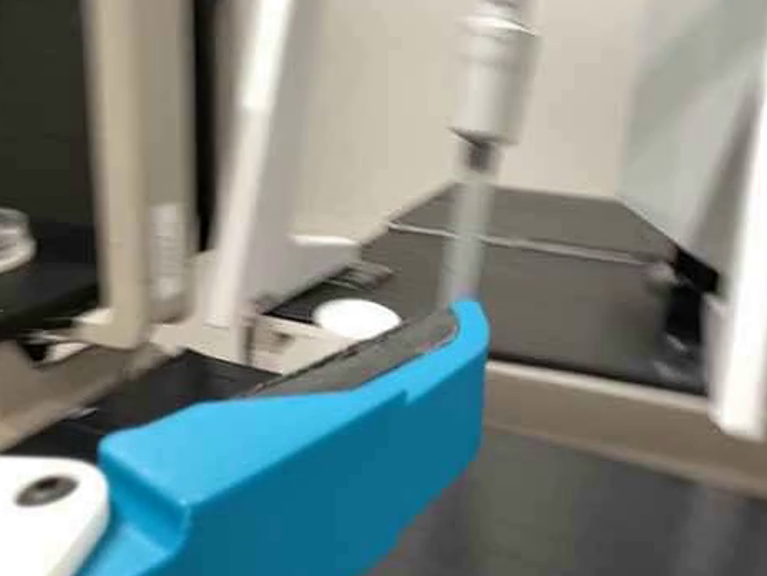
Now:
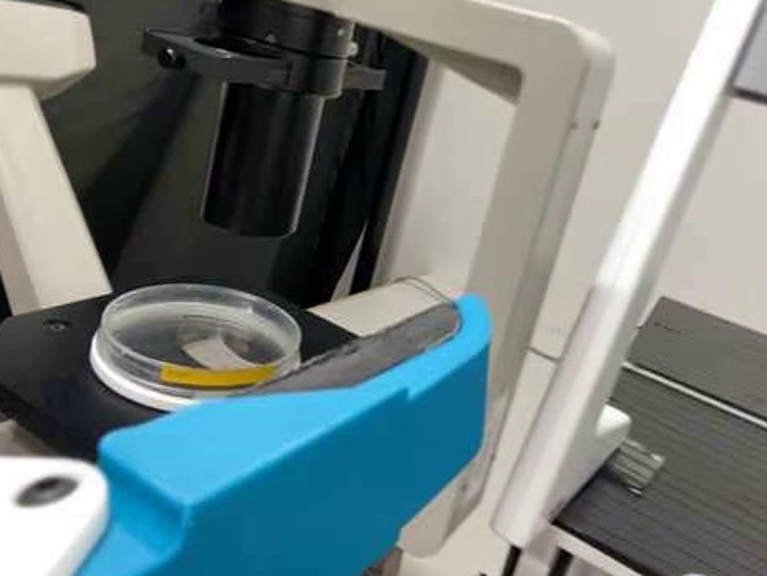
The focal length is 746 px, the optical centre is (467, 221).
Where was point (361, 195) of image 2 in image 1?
hidden
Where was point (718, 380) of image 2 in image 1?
hidden
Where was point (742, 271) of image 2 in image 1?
[526, 147]
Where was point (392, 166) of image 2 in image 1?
[203, 125]
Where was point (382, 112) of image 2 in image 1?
hidden
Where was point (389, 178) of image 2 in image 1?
[203, 137]
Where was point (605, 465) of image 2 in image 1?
[332, 277]
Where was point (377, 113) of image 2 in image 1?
hidden
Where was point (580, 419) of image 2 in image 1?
[247, 222]
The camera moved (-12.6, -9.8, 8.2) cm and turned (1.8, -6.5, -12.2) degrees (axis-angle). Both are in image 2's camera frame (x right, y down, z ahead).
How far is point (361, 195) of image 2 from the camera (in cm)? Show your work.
In image 1: hidden, so can't triangulate
Depth by eye ≈ 114.0 cm
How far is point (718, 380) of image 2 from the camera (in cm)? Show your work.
In image 1: hidden, so can't triangulate
Depth by eye ≈ 63.1 cm
